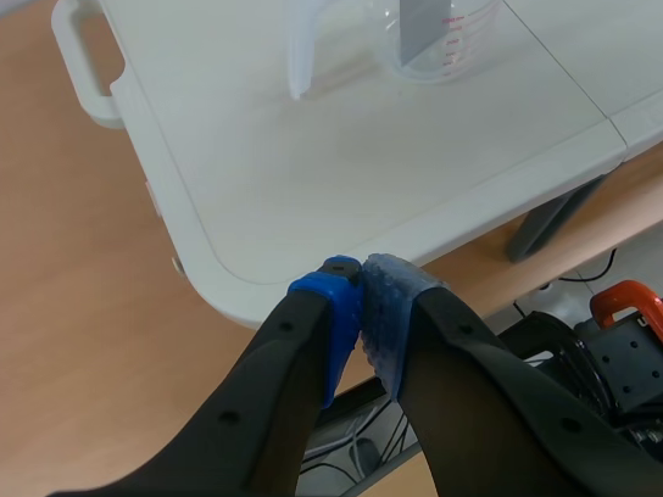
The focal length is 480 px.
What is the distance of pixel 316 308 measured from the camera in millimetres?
102

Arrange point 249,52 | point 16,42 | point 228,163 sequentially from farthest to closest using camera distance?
point 16,42
point 249,52
point 228,163

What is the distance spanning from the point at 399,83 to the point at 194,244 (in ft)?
0.55

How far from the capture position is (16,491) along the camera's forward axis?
0.47 meters

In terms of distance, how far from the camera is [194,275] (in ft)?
0.94

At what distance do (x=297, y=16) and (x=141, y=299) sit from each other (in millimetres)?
369

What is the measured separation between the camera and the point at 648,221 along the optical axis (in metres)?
0.50

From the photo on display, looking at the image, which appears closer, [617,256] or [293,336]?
[293,336]

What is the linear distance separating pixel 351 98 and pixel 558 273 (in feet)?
1.00

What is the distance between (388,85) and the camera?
0.32 m

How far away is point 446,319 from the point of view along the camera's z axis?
9.6 centimetres

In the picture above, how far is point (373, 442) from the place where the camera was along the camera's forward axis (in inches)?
42.95

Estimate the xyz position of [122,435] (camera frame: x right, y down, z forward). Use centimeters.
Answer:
(-21.4, 19.2, 47.8)

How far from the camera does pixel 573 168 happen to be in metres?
0.29

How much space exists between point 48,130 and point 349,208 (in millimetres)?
512

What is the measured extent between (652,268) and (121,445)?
122.7 cm

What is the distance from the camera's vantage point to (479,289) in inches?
19.30

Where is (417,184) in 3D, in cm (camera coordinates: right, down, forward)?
(5.2, -3.9, 29.3)

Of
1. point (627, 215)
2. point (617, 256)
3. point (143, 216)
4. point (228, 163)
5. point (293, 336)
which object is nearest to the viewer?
point (293, 336)

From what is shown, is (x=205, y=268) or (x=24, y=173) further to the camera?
(x=24, y=173)

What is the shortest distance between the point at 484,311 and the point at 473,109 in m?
0.24

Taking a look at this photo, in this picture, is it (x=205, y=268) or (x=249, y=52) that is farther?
(x=249, y=52)

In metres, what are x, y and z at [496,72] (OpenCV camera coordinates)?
(0.106, -0.114, 0.313)
